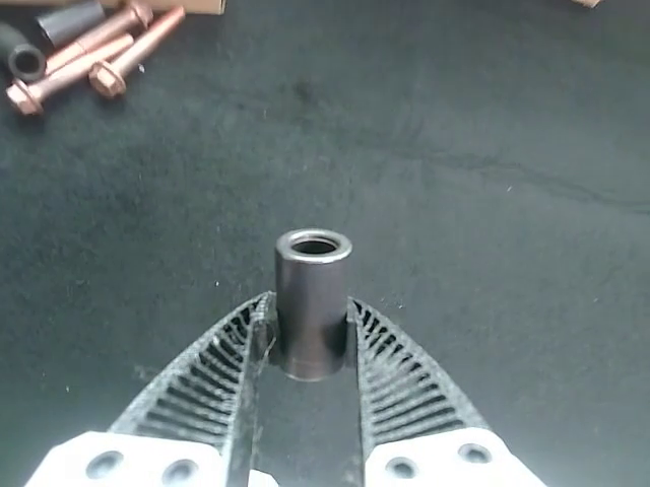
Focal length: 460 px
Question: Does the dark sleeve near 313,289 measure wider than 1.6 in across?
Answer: No

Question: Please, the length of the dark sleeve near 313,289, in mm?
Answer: Around 43 mm, longest side.

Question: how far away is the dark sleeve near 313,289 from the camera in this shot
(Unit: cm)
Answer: The depth is 12.0 cm.

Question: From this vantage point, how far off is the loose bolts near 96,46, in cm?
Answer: 26.7 cm.

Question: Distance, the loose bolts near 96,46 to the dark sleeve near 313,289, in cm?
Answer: I get 23.0 cm.

